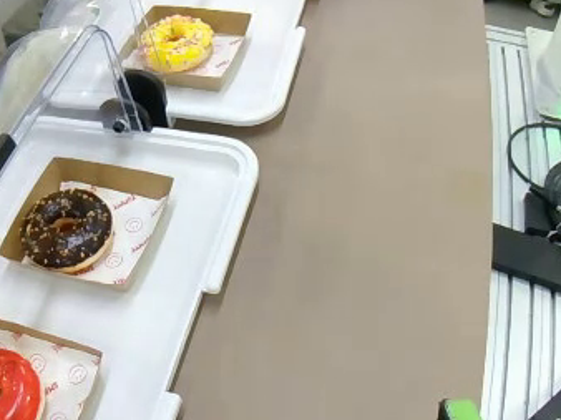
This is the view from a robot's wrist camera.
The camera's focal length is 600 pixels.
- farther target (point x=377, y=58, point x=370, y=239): Point x=377, y=58.
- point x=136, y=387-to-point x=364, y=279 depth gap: 7.8 cm.
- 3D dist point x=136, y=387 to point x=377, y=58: 49.4 cm.
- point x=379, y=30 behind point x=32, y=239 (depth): 23.9 cm.
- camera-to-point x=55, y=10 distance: 53.5 cm.
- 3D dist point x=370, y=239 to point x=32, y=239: 32.6 cm.
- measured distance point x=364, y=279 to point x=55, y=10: 39.2 cm.
